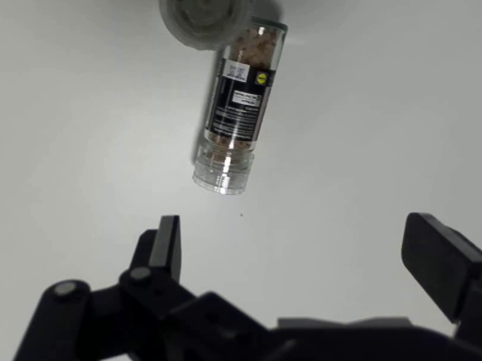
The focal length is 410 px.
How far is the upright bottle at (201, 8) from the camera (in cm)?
20.1
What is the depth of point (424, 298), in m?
0.44
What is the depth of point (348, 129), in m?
0.36
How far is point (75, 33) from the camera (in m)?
0.31
